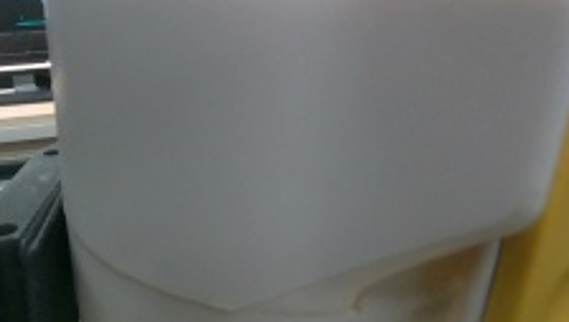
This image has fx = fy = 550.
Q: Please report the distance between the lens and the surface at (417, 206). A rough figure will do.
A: 52 millimeters or so.
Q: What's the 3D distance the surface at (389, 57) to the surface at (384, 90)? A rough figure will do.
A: I'd say 3 millimeters.
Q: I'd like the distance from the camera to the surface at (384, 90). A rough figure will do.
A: Roughly 47 millimeters from the viewpoint.
